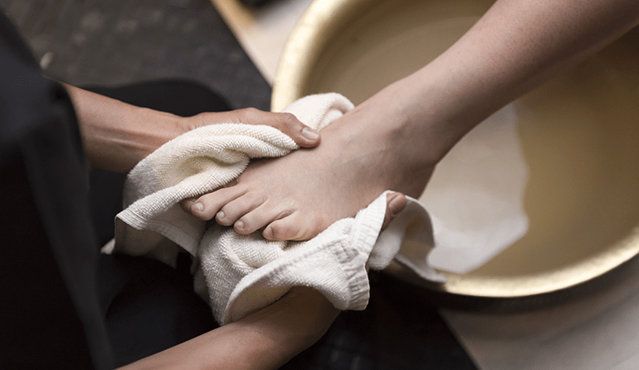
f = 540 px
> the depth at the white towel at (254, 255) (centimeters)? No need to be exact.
42 cm or so.
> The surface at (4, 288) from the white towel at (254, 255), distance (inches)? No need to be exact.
Looks like 8 in.
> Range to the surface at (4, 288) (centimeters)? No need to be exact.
The surface at (4, 288) sits about 24 cm away.
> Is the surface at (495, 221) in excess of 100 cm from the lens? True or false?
False.
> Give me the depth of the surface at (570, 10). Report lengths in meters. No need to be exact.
The camera is 0.43 m from the surface at (570, 10).
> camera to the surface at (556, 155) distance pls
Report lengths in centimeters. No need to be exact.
Depth: 60 cm.
